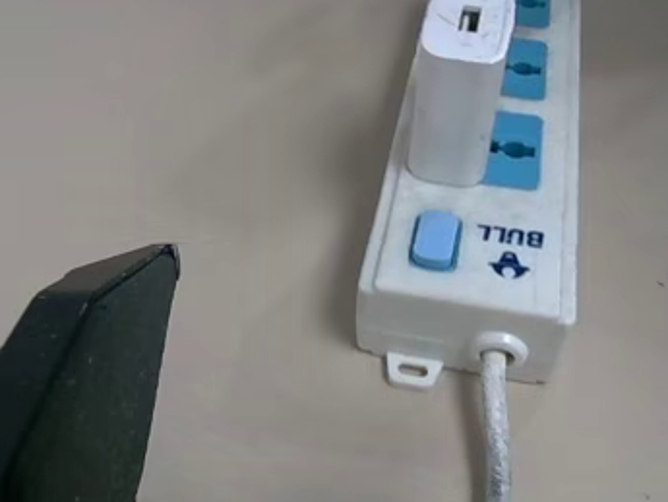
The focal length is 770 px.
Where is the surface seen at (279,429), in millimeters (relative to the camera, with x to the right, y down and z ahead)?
(-15, 48, 210)

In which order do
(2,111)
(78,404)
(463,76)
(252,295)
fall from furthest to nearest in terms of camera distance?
(2,111), (252,295), (463,76), (78,404)

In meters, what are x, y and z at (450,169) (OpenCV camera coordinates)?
(0.033, -0.023, 0.212)

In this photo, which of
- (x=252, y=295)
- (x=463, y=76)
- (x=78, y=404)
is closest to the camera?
(x=78, y=404)

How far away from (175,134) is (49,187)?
0.156 feet

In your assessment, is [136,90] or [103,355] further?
[136,90]

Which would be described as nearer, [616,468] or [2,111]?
[616,468]

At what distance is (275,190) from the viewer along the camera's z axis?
26.3 cm

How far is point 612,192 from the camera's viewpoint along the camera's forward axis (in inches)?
10.25

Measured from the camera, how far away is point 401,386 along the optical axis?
217mm

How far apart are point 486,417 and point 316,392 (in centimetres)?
4.8

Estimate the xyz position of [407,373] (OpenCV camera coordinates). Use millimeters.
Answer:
(21, 35, 220)

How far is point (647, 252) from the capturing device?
0.244 meters

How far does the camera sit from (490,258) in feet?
0.670

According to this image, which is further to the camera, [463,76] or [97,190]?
[97,190]

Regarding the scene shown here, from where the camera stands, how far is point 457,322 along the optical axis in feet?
0.664

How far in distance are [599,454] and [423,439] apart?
0.047 m

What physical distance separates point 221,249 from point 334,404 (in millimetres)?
65

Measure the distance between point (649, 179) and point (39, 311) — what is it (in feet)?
0.775

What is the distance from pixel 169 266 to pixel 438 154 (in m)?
0.122

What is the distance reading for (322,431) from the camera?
210 mm

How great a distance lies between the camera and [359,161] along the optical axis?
0.887ft

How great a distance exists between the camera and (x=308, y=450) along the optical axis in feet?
0.679
